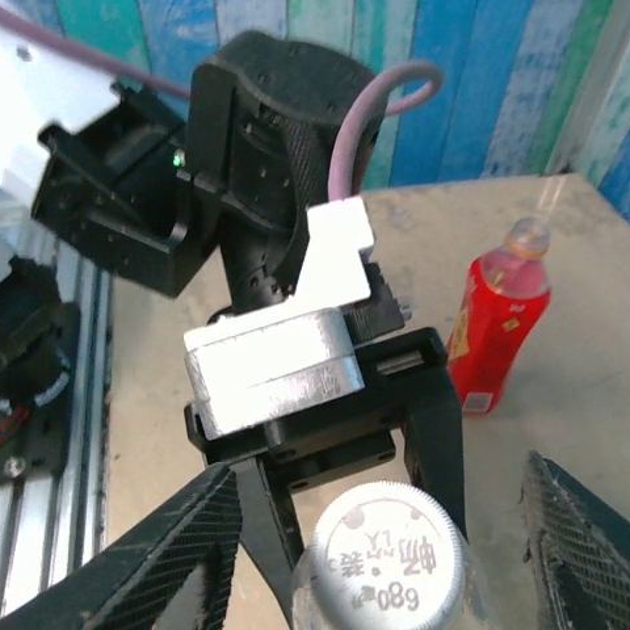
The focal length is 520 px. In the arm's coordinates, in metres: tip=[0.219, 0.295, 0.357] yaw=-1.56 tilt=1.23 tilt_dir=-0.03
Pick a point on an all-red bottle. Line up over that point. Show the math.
All-red bottle: pixel (508, 289)
Where the gripper would land: (377, 498)
Gap right in the picture: about 0.118 m
Gap up in the picture: about 0.238 m
Picture right, in the arm's axes = (cos(yaw), sin(yaw)) = (cos(-1.56), sin(-1.56)) = (0.011, -1.000)
Picture up, in the arm's axes = (-sin(yaw), cos(yaw)) = (1.000, 0.011)
Move = gap right * picture right + gap up * picture up = 0.118 * (0.011, -1.000) + 0.238 * (1.000, 0.011) = (0.239, -0.115) m
Target = tip + move = (0.219, 0.295) + (0.239, -0.115) = (0.458, 0.180) m
Distance to move = sqrt(0.239^2 + (-0.115)^2) = 0.265 m
Already lined up (within 0.02 m)? 0.265 >= 0.02, so no
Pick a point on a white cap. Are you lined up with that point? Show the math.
White cap: pixel (386, 550)
Where the gripper would land: (377, 498)
Gap right in the picture: about 0.002 m
Gap up in the picture: about -0.008 m
Picture right, in the arm's axes = (cos(yaw), sin(yaw)) = (cos(-1.56), sin(-1.56)) = (0.011, -1.000)
Picture up, in the arm's axes = (-sin(yaw), cos(yaw)) = (1.000, 0.011)
Move = gap right * picture right + gap up * picture up = 0.002 * (0.011, -1.000) + (-0.008) * (1.000, 0.011) = (-0.008, -0.002) m
Target = tip + move = (0.219, 0.295) + (-0.008, -0.002) = (0.211, 0.293) m
Distance to move = sqrt((-0.008)^2 + (-0.002)^2) = 0.008 m
Lined up (within 0.02 m)? 0.008 < 0.02, so yes
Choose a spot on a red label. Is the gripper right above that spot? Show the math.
Red label: pixel (494, 324)
Where the gripper would land: (377, 498)
Gap right in the picture: about 0.116 m
Gap up in the picture: about 0.232 m
Picture right, in the arm's axes = (cos(yaw), sin(yaw)) = (cos(-1.56), sin(-1.56)) = (0.011, -1.000)
Picture up, in the arm's axes = (-sin(yaw), cos(yaw)) = (1.000, 0.011)
Move = gap right * picture right + gap up * picture up = 0.116 * (0.011, -1.000) + 0.232 * (1.000, 0.011) = (0.233, -0.113) m
Target = tip + move = (0.219, 0.295) + (0.233, -0.113) = (0.452, 0.182) m
Distance to move = sqrt(0.233^2 + (-0.113)^2) = 0.259 m
Lined up (within 0.02 m)? 0.259 >= 0.02, so no
